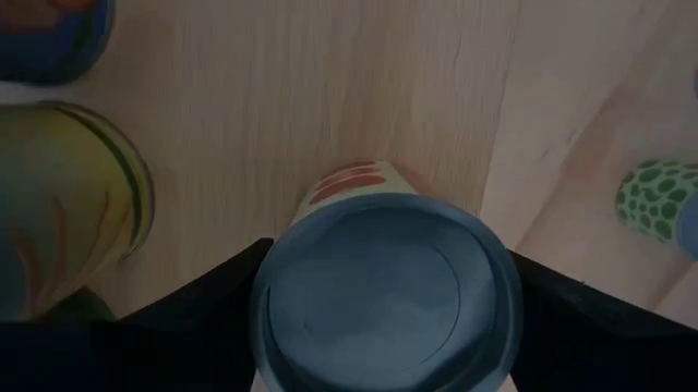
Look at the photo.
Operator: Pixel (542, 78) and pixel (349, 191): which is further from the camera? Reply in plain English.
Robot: That's pixel (542, 78).
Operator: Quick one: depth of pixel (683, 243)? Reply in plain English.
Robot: Roughly 23 centimetres from the viewpoint.
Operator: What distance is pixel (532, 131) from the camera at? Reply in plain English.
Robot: Approximately 27 centimetres.
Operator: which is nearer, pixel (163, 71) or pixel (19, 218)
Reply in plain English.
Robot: Should be pixel (19, 218).
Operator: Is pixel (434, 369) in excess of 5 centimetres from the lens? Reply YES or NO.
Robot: YES
